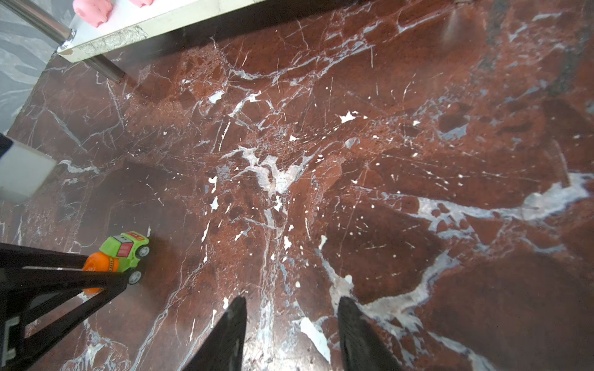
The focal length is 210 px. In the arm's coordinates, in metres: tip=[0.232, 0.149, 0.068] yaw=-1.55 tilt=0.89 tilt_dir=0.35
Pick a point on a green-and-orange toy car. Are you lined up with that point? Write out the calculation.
Green-and-orange toy car: at (124, 249)
Where the gripper would land if lowered vertically: (318, 293)
Gap right in the image: about -0.171 m
Gap up in the image: about 0.033 m
Image right, in the arm's axes = (cos(yaw), sin(yaw)) = (cos(-1.55), sin(-1.55)) = (0.021, -1.000)
Image up, in the arm's axes = (-sin(yaw), cos(yaw)) = (1.000, 0.021)
Move = gap right * image right + gap up * image up = -0.171 * (0.021, -1.000) + 0.033 * (1.000, 0.021) = (0.029, 0.172) m
New position = tip + move = (0.232, 0.149) + (0.029, 0.172) = (0.261, 0.321) m
Length of the move = sqrt(0.029^2 + 0.172^2) = 0.174 m
Lined up (within 0.02 m)? 0.174 >= 0.02, so no
